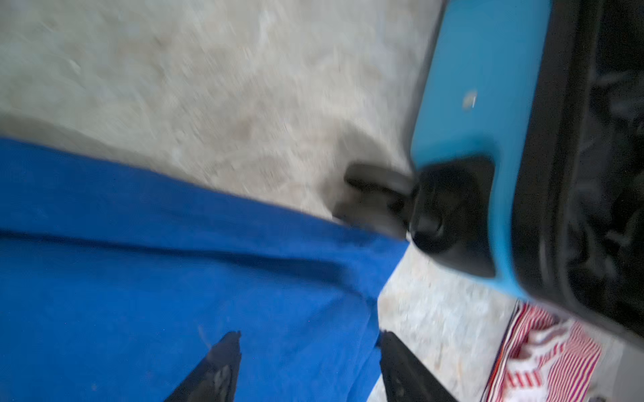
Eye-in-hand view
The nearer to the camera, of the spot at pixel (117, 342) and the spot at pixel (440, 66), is the spot at pixel (117, 342).
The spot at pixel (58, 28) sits 12.5 cm from the camera.
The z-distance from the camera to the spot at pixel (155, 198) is 14.4 cm.
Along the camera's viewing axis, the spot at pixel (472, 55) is 16.6 cm out.
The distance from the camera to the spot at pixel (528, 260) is 11.3 cm.
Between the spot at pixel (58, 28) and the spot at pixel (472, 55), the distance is 26.3 cm.
